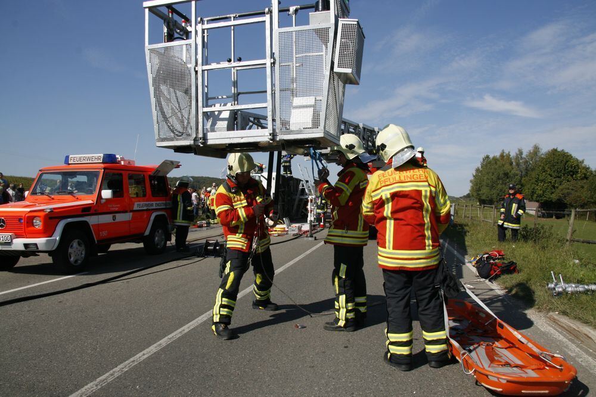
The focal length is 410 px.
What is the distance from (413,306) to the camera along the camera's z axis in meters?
5.47

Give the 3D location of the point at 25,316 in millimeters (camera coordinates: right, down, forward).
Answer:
(-3438, 1492, 5156)

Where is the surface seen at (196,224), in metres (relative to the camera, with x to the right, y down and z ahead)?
(-4.93, 1.27, 19.97)

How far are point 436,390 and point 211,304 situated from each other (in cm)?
337

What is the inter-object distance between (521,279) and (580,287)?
1.49 metres

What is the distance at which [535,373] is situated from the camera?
303 centimetres

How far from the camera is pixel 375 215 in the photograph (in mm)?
3842

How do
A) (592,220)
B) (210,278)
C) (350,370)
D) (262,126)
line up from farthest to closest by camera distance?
(592,220), (210,278), (262,126), (350,370)

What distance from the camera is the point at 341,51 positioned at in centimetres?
466

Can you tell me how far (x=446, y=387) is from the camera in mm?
3238

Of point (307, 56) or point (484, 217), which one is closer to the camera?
point (307, 56)

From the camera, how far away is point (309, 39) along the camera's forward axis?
15.3ft

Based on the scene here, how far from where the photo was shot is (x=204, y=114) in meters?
4.99

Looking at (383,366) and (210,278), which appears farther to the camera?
(210,278)

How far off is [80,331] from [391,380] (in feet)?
11.4

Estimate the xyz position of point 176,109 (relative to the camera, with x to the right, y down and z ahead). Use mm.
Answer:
(-1485, -1084, 5008)

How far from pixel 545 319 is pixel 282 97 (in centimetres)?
416

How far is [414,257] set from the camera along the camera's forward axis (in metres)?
3.53

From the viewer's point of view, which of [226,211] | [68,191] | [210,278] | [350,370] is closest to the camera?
[350,370]

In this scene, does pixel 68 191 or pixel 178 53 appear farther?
pixel 68 191

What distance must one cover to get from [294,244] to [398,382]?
371 inches

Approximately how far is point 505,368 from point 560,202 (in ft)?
256

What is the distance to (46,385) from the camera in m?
3.29
